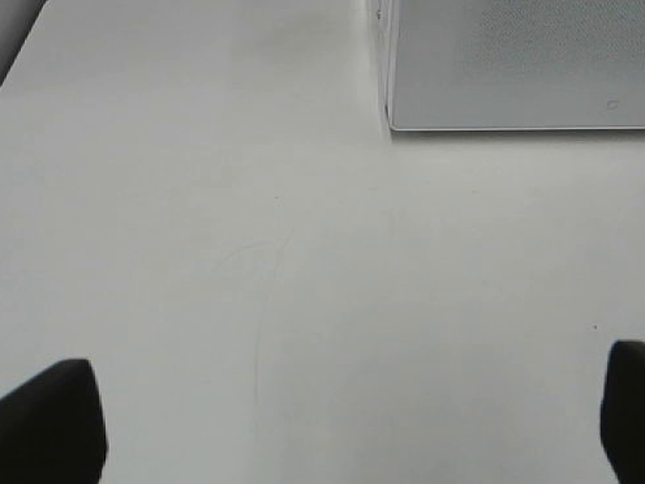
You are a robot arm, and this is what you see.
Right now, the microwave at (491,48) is 41 centimetres from the gripper tips.
